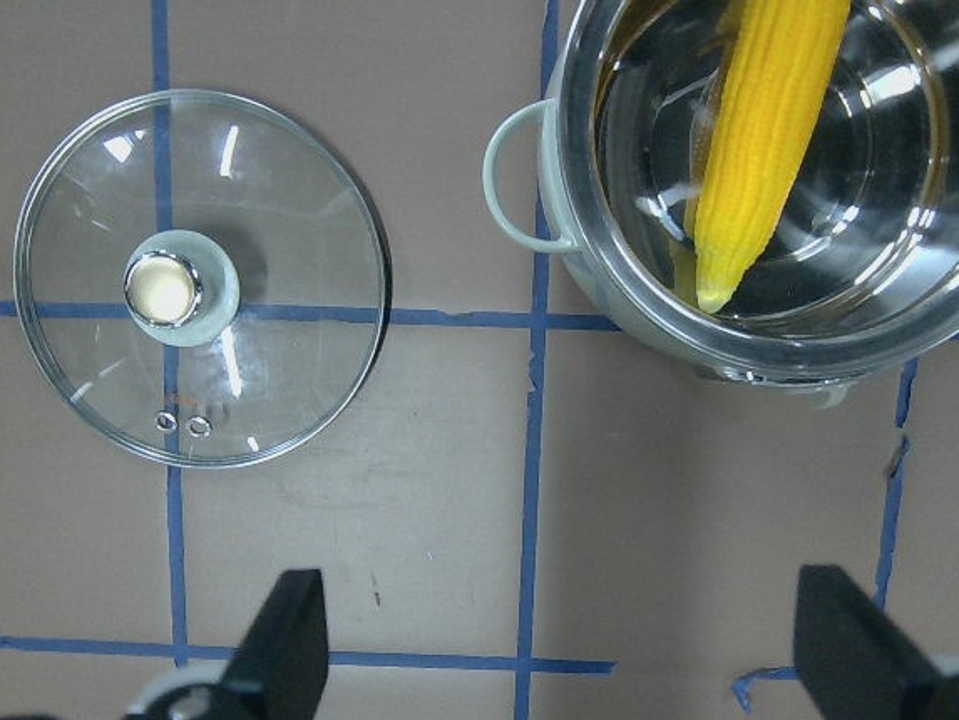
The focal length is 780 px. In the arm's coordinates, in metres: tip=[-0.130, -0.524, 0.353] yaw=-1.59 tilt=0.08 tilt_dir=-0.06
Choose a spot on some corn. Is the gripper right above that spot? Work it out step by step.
Corn: pixel (787, 42)
Going straight down, the gripper lands at: (531, 387)
Offset right in the picture ≈ 0.130 m
Offset up in the picture ≈ 0.183 m
Picture right, in the arm's axes = (cos(yaw), sin(yaw)) = (cos(-1.59), sin(-1.59)) = (-0.019, -1.000)
Picture up, in the arm's axes = (-sin(yaw), cos(yaw)) = (1.000, -0.019)
Move = offset right * picture right + offset up * picture up = 0.130 * (-0.019, -1.000) + 0.183 * (1.000, -0.019) = (0.181, -0.133) m
New position = tip + move = (-0.130, -0.524) + (0.181, -0.133) = (0.051, -0.657) m
Length of the move = sqrt(0.181^2 + (-0.133)^2) = 0.225 m
Lined up (within 0.02 m)? 0.225 >= 0.02, so no
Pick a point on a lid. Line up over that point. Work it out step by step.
Lid: pixel (205, 252)
Going straight down, the gripper lands at: (531, 387)
Offset right in the picture ≈ -0.190 m
Offset up in the picture ≈ 0.088 m
Picture right, in the arm's axes = (cos(yaw), sin(yaw)) = (cos(-1.59), sin(-1.59)) = (-0.019, -1.000)
Picture up, in the arm's axes = (-sin(yaw), cos(yaw)) = (1.000, -0.019)
Move = offset right * picture right + offset up * picture up = -0.190 * (-0.019, -1.000) + 0.088 * (1.000, -0.019) = (0.092, 0.188) m
New position = tip + move = (-0.130, -0.524) + (0.092, 0.188) = (-0.038, -0.336) m
Length of the move = sqrt(0.092^2 + 0.188^2) = 0.209 m
Already lined up (within 0.02 m)? 0.209 >= 0.02, so no
